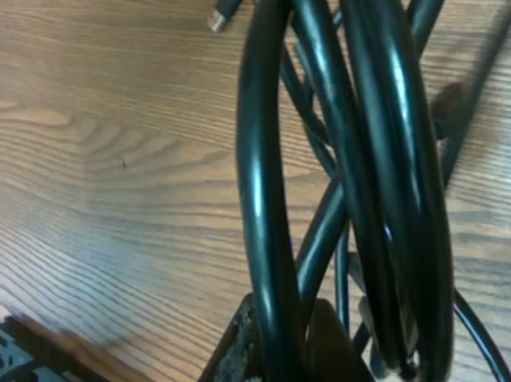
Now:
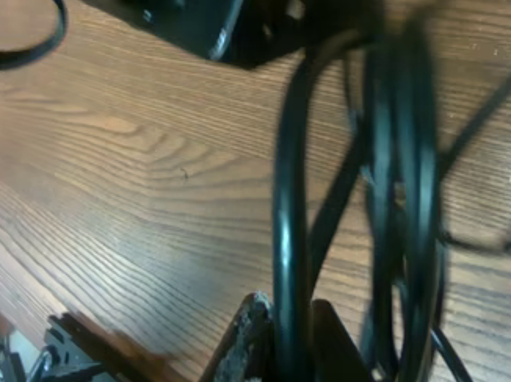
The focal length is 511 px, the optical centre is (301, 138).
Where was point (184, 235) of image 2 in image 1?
[125, 225]
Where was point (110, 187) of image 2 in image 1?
[46, 182]
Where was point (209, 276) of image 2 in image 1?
[152, 264]
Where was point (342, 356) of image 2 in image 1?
on the gripper
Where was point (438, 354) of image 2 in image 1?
hidden
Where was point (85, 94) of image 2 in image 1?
[14, 88]
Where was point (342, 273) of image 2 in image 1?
hidden
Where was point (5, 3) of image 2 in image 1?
out of view
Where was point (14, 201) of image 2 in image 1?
out of view
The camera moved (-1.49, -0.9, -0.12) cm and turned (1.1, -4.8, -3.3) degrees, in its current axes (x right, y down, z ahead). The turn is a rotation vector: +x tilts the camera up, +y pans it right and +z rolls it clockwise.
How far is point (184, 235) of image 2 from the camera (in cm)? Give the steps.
Match in image 1: (125, 225)
Lens distortion: small
Corrected for the turn = (125, 225) rotated by (-1.1, 4.8, 3.3) degrees = (166, 224)
Shift in x = 166 - 184 = -18 px
Pixels from centre = 166 - 301 = -135 px
Depth = (focal length · move right - pixels from centre · move ahead) / shift = (511 · (-1.49) - (-135) · (-0.12)) / (-18) = (-761.39 - 16.2) / (-18) = -777.59 / (-18) = 43.2 cm
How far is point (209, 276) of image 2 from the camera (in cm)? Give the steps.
Match in image 1: (152, 264)
Lens distortion: small
Corrected for the turn = (152, 264) rotated by (-1.1, 4.8, 3.3) degrees = (190, 264)
Shift in x = 190 - 209 = -19 px
Pixels from centre = 190 - 301 = -111 px
Depth = (focal length · move right - pixels from centre · move ahead) / shift = (511 · (-1.49) - (-111) · (-0.12)) / (-19) = (-761.39 - 13.32) / (-19) = -774.71 / (-19) = 40.8 cm
